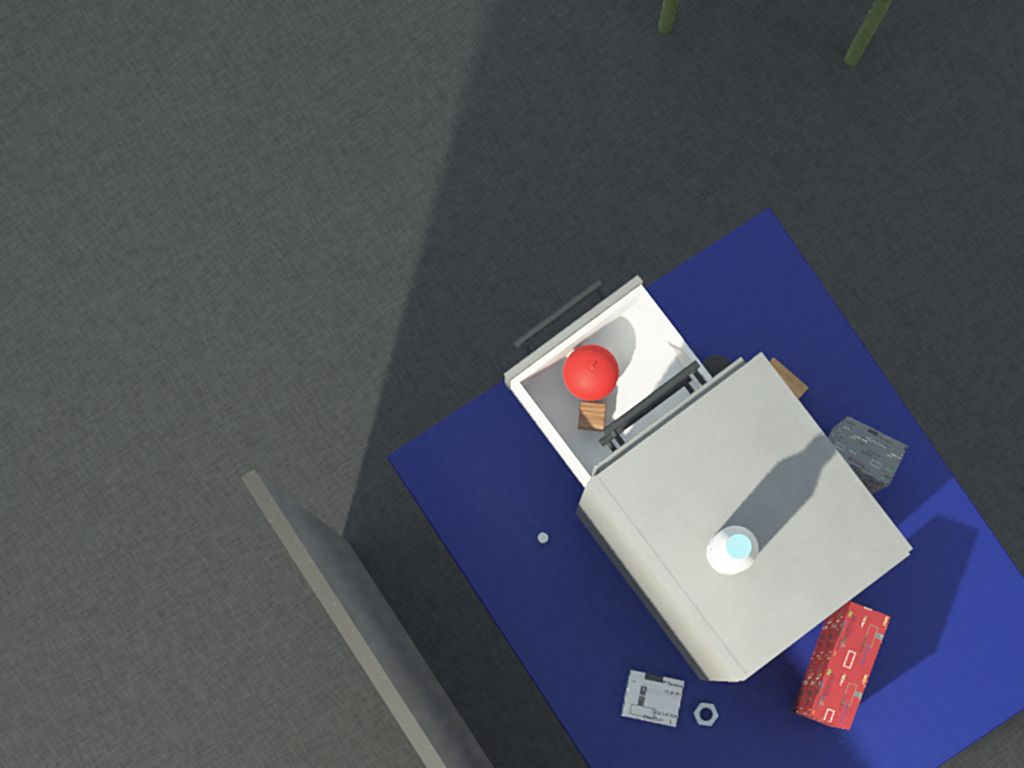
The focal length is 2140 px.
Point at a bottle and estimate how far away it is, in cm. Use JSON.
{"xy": [732, 550], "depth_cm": 258.2}
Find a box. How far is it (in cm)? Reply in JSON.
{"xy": [867, 452], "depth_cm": 310.8}
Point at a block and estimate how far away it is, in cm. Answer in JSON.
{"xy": [591, 416], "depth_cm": 308.6}
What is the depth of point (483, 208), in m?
4.263
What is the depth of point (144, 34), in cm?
431.2
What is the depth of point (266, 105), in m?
4.292
